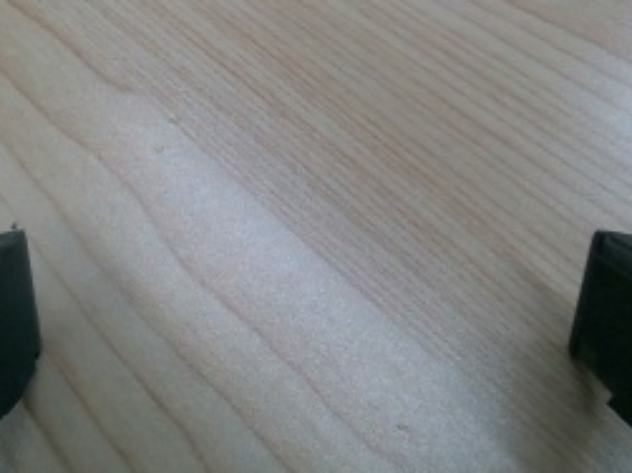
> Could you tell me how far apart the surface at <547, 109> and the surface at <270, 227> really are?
Somewhere around 66 millimeters.
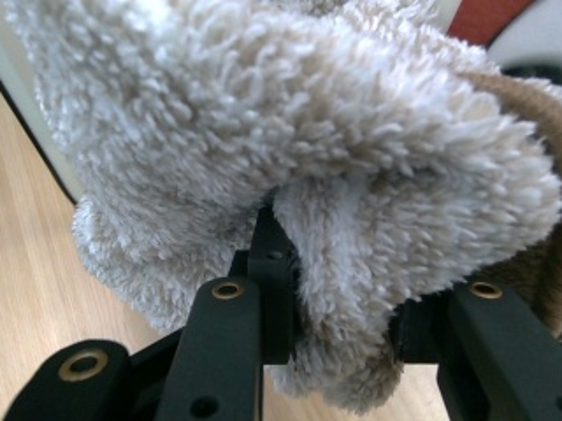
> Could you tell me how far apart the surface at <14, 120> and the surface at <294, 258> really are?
Somewhere around 267 millimeters.
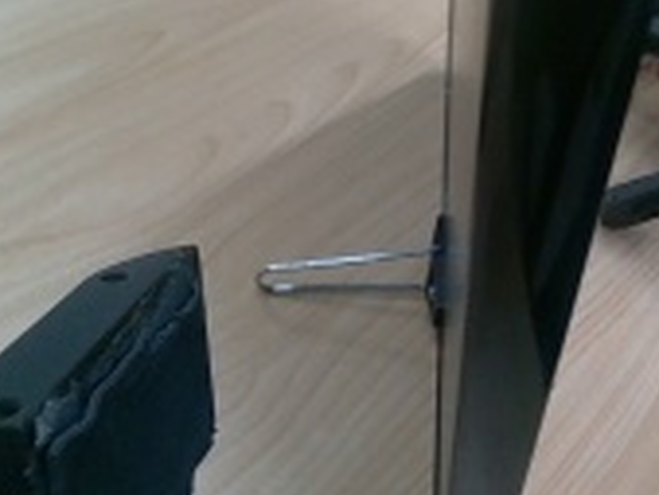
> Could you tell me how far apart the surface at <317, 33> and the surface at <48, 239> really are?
Somewhere around 175 millimeters.
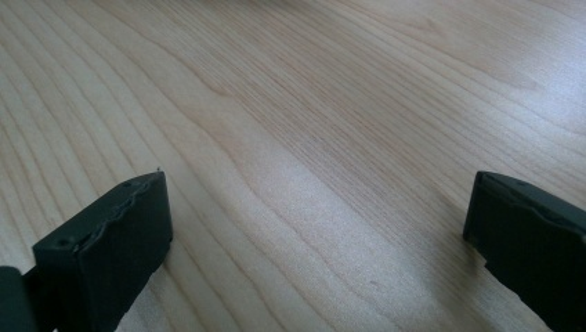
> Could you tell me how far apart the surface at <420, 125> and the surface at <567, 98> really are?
Somewhere around 62 millimeters.
